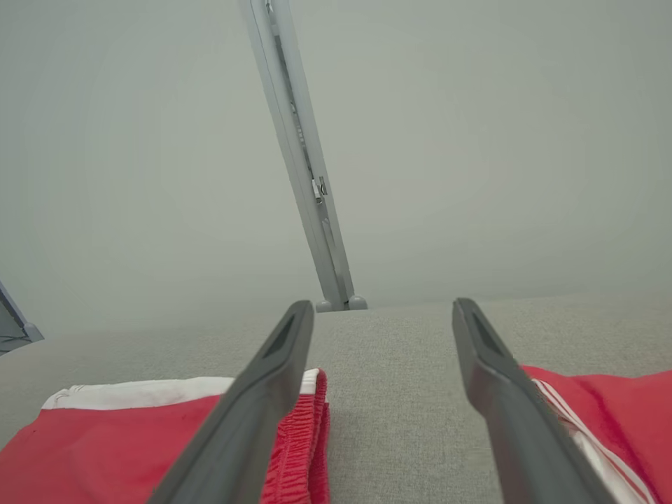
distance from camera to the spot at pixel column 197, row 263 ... 82.6 centimeters.
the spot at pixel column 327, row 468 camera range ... 22.1 centimeters.
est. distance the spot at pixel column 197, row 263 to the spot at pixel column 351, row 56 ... 53.9 centimeters.
